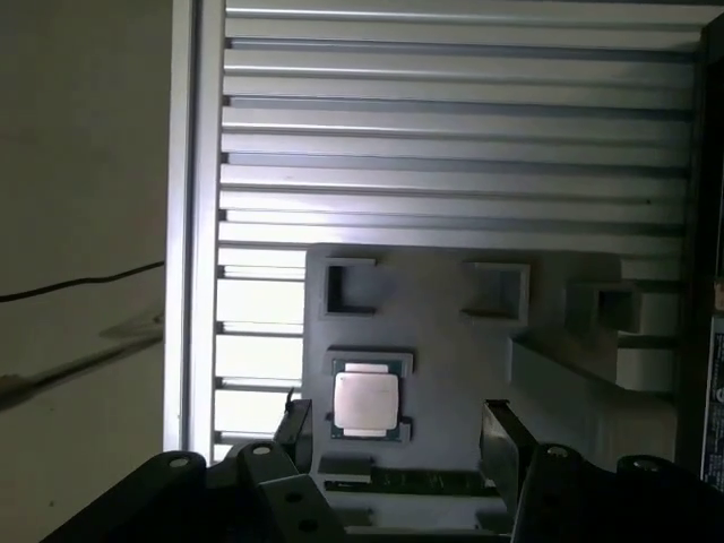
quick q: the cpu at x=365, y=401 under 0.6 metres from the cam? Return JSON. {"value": true}
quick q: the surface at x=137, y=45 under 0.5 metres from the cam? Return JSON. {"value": false}
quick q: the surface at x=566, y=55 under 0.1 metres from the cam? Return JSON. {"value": false}
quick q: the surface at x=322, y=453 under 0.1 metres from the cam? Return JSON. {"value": false}
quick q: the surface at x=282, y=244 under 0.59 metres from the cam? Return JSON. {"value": true}
